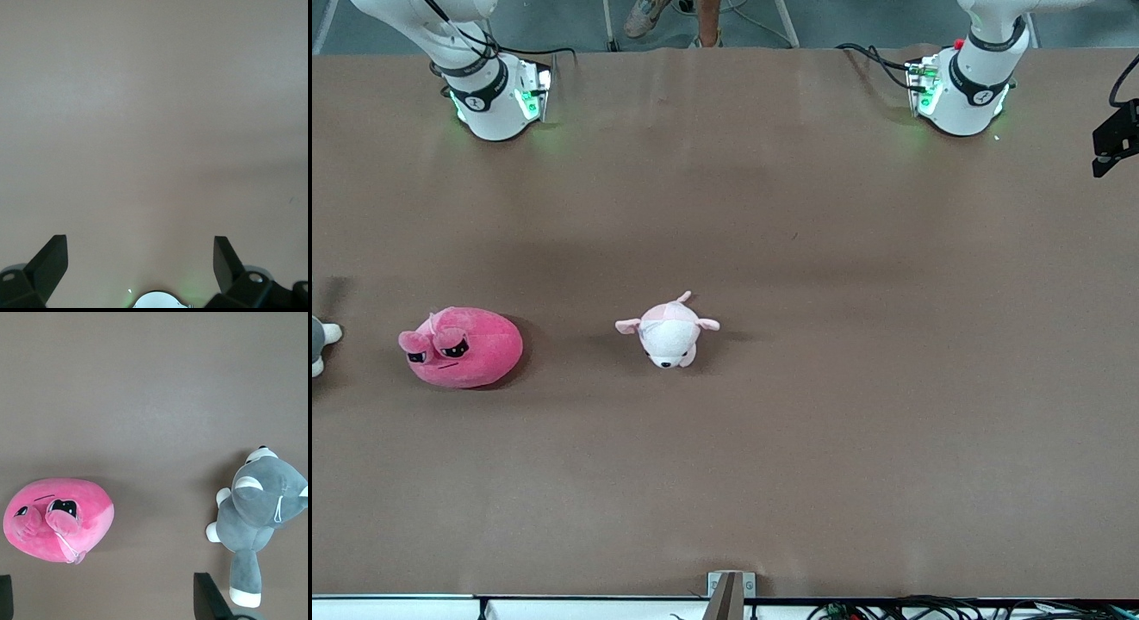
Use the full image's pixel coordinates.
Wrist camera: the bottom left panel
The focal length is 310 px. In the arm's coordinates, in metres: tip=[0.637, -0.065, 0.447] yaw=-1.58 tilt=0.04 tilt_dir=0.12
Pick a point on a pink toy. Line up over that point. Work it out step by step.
Pink toy: pixel (59, 517)
Spot straight below the gripper: (117, 480)
Gap right in the picture ≈ -0.079 m
Gap up in the picture ≈ -0.030 m
Picture right, in the arm's axes = (cos(yaw), sin(yaw)) = (cos(-1.58), sin(-1.58)) = (-0.009, -1.000)
Picture up, in the arm's axes = (-sin(yaw), cos(yaw)) = (1.000, -0.009)
Move = gap right × picture right + gap up × picture up = -0.079 × (-0.009, -1.000) + (-0.030) × (1.000, -0.009) = (-0.029, 0.079) m
Target = tip + move = (0.637, -0.065) + (-0.029, 0.079) = (0.608, 0.014) m
Length of the move = √((-0.029)² + 0.079²) = 0.084 m
Lined up before the move (within 0.02 m)? 0.084 ≥ 0.02, so no
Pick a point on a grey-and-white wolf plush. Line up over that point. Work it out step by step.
Grey-and-white wolf plush: pixel (260, 509)
Spot straight below the gripper: (117, 480)
Gap right in the picture ≈ 0.224 m
Gap up in the picture ≈ -0.032 m
Picture right, in the arm's axes = (cos(yaw), sin(yaw)) = (cos(-1.58), sin(-1.58)) = (-0.009, -1.000)
Picture up, in the arm's axes = (-sin(yaw), cos(yaw)) = (1.000, -0.009)
Move = gap right × picture right + gap up × picture up = 0.224 × (-0.009, -1.000) + (-0.032) × (1.000, -0.009) = (-0.034, -0.224) m
Target = tip + move = (0.637, -0.065) + (-0.034, -0.224) = (0.603, -0.289) m
Length of the move = √((-0.034)² + (-0.224)²) = 0.227 m
Lined up before the move (within 0.02 m)? 0.227 ≥ 0.02, so no
